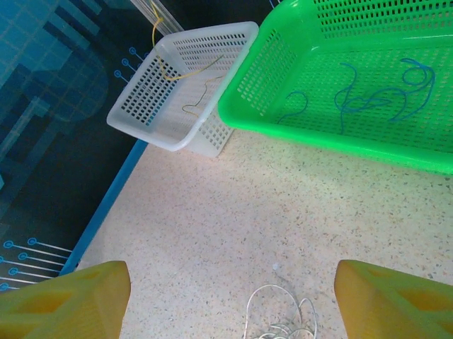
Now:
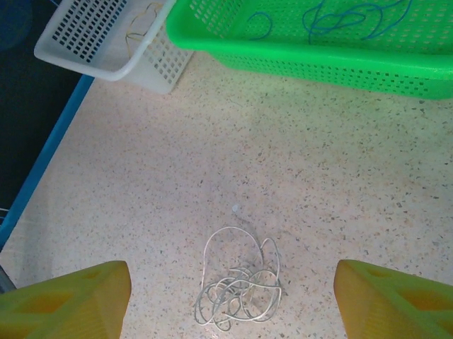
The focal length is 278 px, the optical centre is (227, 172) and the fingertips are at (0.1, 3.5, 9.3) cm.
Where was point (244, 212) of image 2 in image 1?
[283, 271]
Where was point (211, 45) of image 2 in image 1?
[256, 127]
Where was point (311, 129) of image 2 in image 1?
[344, 198]
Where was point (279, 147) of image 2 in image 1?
[316, 213]
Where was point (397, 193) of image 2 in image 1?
[428, 264]
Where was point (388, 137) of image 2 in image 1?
[416, 210]
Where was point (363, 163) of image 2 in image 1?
[394, 233]
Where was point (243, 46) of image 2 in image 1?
[283, 131]
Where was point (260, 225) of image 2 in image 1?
[299, 285]
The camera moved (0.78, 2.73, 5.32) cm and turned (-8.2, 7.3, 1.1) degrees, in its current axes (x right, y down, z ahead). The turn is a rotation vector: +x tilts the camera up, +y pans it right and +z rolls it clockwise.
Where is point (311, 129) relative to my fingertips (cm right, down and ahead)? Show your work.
Same point in image 1: (344, 198)
Lens distortion: small
With the camera's turn undone = (344, 198) rotated by (8.2, -7.3, -1.1) degrees = (304, 156)
Parallax in y = 156 - 129 = 27 px
Pixels from centre = 156 - 172 = -16 px
Depth = (focal length · move down - pixels from centre · move ahead) / parallax = (278 · 2.73 - (-16) · 5.32) / 27 = (758.94 - (-85.12)) / 27 = 844.06 / 27 = 31.3 cm
Right of the camera = (x - centre x) · depth / focal length = (311 - 227) · 31.3 / 278 = 9.5 cm
Down from the camera = (y - centre y) · depth / focal length = (129 - 172) · 31.3 / 278 = -4.8 cm
From the fingertips = (right, down, depth) - fingertips = (9.5, -4.8, 31.3) - (0.1, 3.5, 9.3) = (9.4, -8.3, 22.0) cm
Between the fingers? no
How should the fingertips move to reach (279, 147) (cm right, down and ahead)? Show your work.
Same point in image 1: (316, 213)
Lens distortion: small
With the camera's turn undone = (316, 213) rotated by (8.2, -7.3, -1.1) degrees = (278, 171)
Parallax in y = 171 - 147 = 24 px
Pixels from centre = 171 - 172 = -1 px
Depth = (focal length · move down - pixels from centre · move ahead) / parallax = (278 · 2.73 - (-1) · 5.32) / 24 = (758.94 - (-5.32)) / 24 = 764.26 / 24 = 31.8 cm
Right of the camera = (x - centre x) · depth / focal length = (279 - 227) · 31.8 / 278 = 5.9 cm
Down from the camera = (y - centre y) · depth / focal length = (147 - 172) · 31.8 / 278 = -2.9 cm
From the fingertips = (right, down, depth) - fingertips = (5.9, -2.9, 31.8) - (0.1, 3.5, 9.3) = (5.8, -6.4, 22.5) cm
Between the fingers? no
